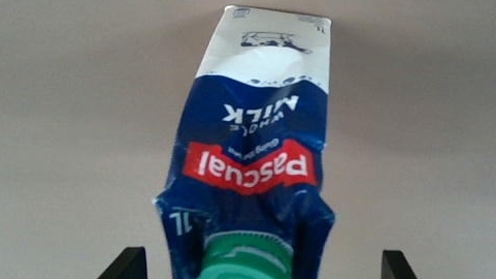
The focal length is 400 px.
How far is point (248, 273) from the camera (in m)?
0.12
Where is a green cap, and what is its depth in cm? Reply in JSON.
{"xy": [246, 267], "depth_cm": 12.2}
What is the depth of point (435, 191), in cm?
36.5
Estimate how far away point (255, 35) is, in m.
0.23
